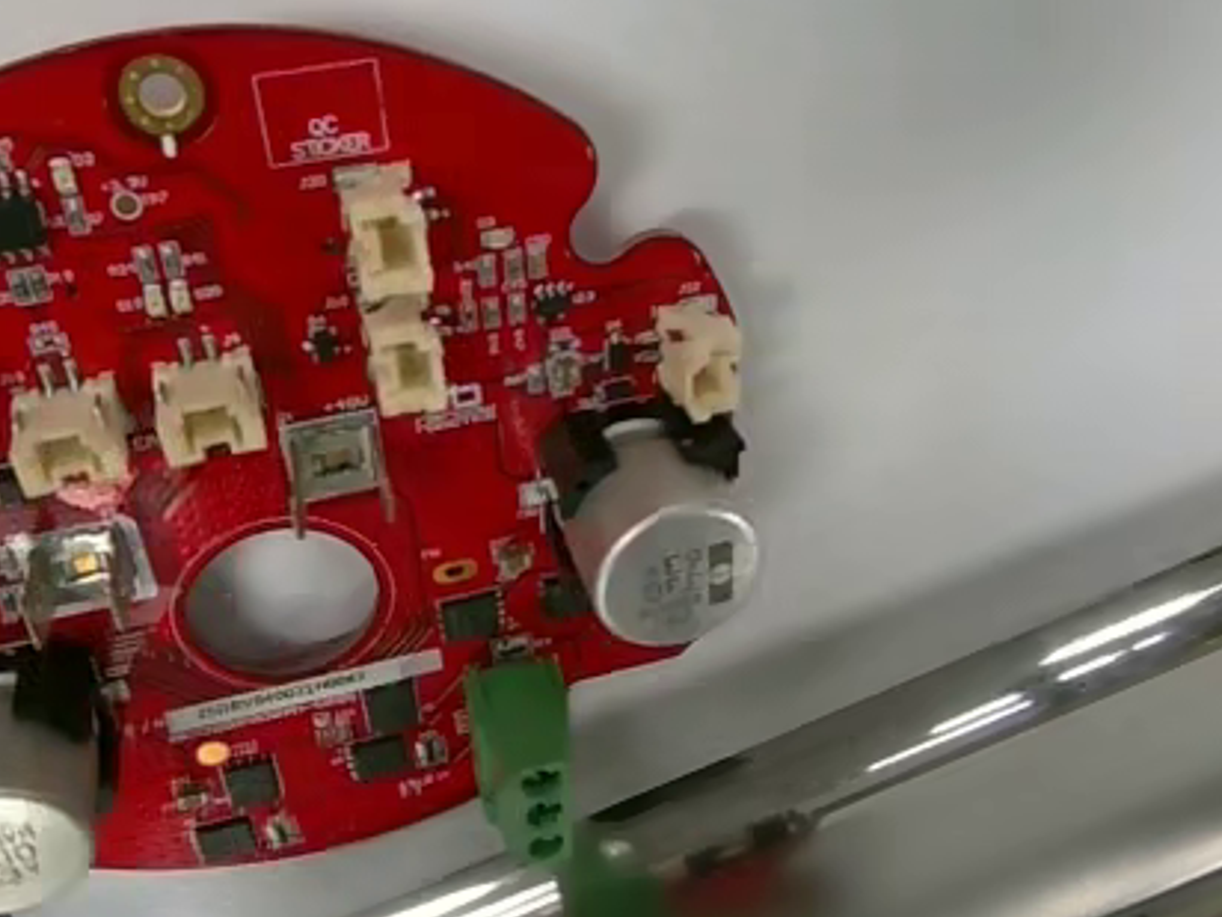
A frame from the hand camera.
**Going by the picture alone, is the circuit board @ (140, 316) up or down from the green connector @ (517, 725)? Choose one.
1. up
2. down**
1

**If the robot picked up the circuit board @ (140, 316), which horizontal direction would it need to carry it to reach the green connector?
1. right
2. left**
1

